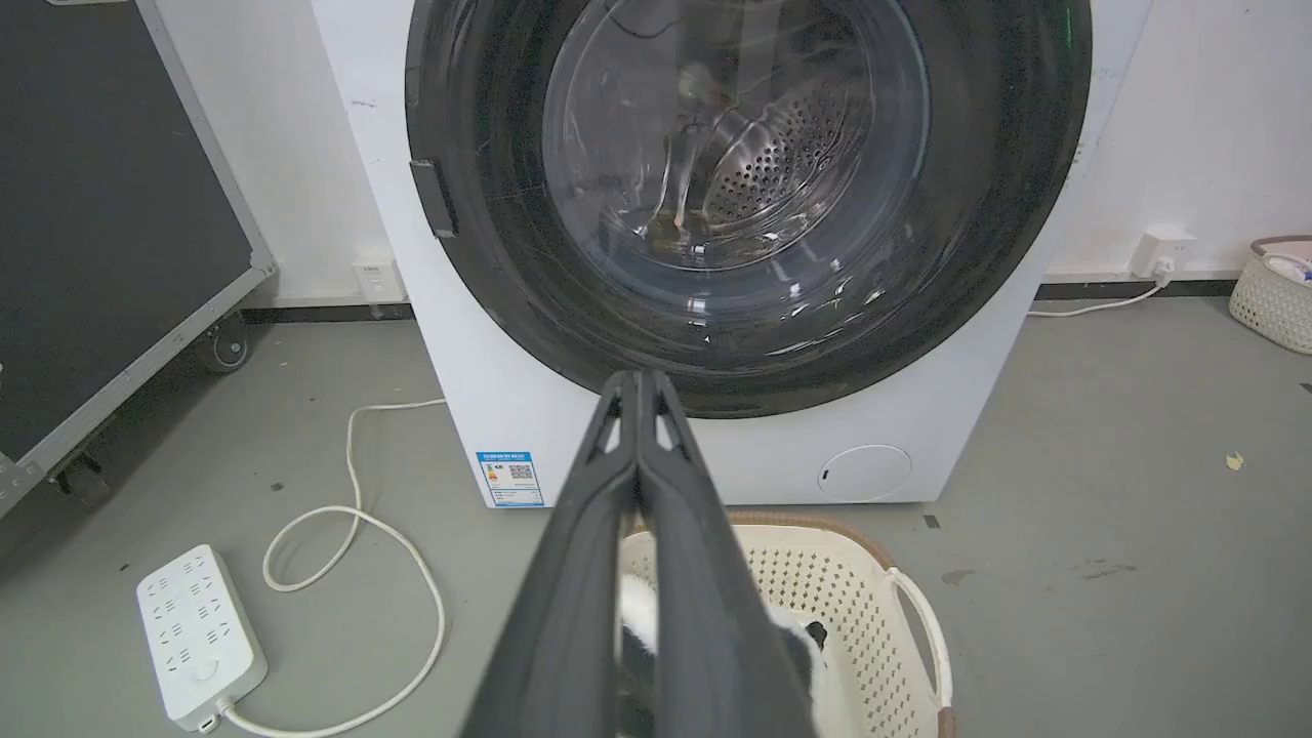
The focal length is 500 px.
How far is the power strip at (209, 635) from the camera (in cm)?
52.4
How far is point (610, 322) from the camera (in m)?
0.47
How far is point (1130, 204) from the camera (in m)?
0.94
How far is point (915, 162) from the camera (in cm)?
40.1
